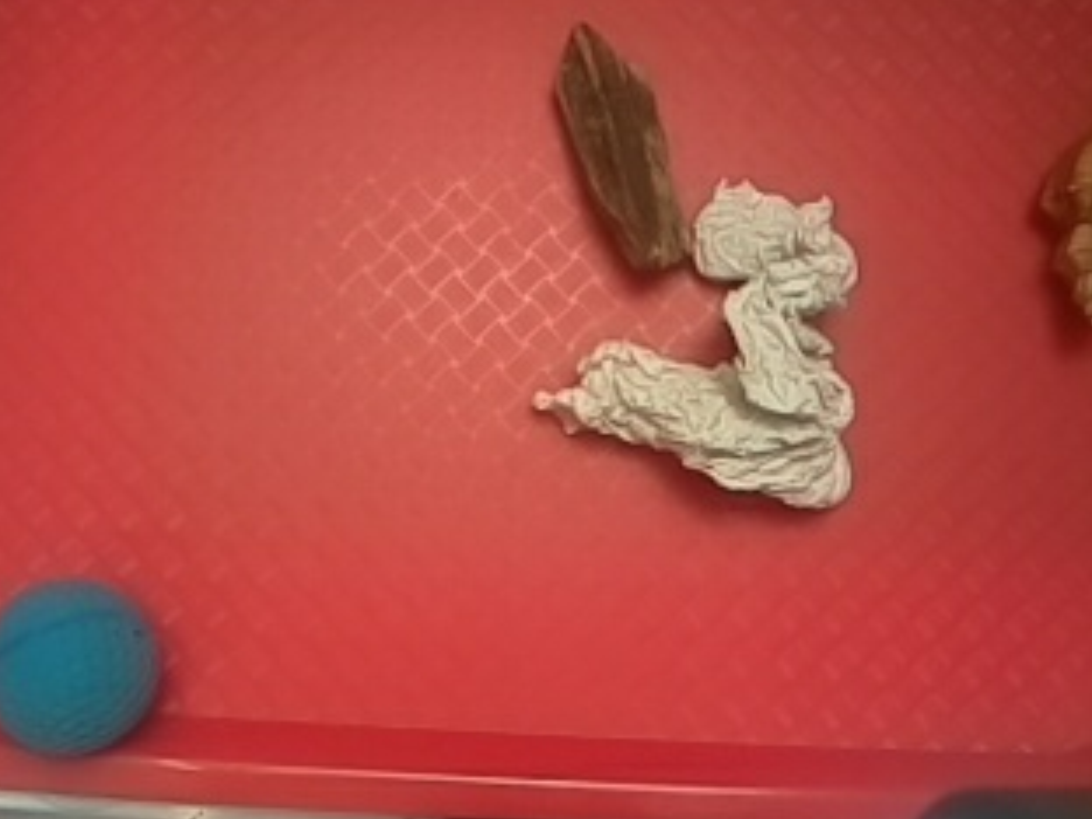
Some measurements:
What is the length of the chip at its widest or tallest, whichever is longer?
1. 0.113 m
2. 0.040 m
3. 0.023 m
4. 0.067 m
4
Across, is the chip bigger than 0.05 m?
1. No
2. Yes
1
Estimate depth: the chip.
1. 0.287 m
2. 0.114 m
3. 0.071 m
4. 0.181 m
1
